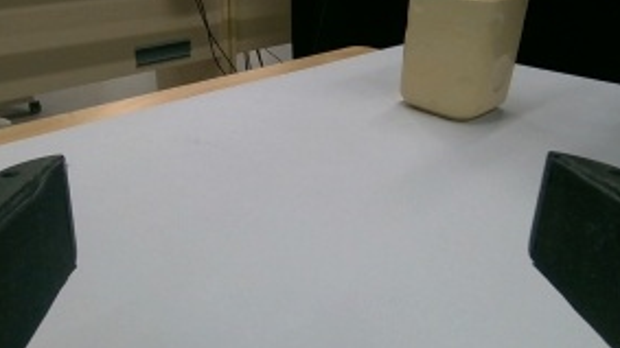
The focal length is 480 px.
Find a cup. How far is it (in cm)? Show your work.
Position in the image: (463, 29)
Endpoints: (404, 44), (514, 57)
Span in pixels = sqrt((514 - 404)^2 + (57 - 44)^2) = 111 px
Actual span: about 9.5 cm
Distance from the camera = focal length * actual span / span in pixels = 480 * 9.5 / 111 = 41.1 cm
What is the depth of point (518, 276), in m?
0.240
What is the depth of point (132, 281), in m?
0.241
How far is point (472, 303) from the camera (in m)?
0.225
